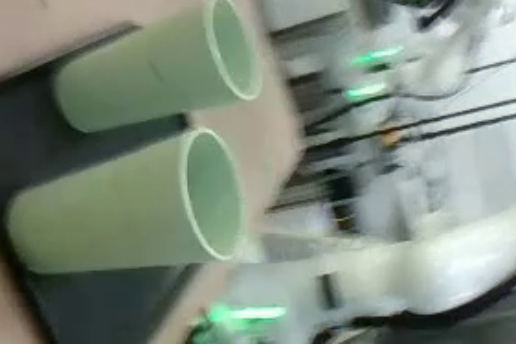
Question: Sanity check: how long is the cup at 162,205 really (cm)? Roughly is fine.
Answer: ~17 centimeters

